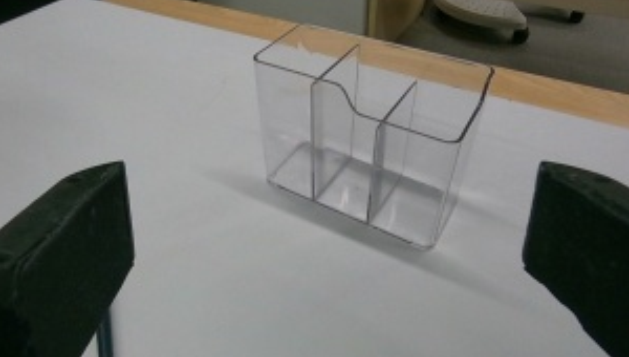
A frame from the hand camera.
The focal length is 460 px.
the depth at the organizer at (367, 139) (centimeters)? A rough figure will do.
Estimated at 26 cm.

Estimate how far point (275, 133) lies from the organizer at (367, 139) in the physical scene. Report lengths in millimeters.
My estimate is 70 mm.

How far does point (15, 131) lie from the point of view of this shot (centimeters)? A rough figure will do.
It's 38 cm away.

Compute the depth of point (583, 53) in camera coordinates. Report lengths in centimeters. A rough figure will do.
Roughly 171 cm from the viewpoint.

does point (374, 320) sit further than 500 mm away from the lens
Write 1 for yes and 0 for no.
0

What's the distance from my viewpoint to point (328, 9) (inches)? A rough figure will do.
Somewhere near 63 in.

